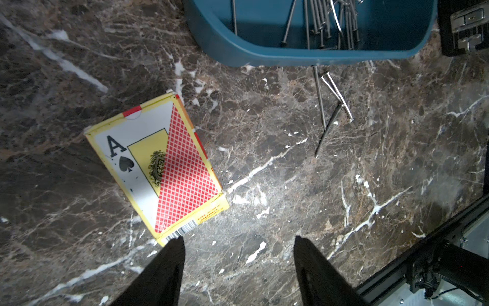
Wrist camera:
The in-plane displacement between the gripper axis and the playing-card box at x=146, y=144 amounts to 2.8 inches to the left and 1.3 inches up.
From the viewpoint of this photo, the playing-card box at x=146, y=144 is 5.1 inches away.
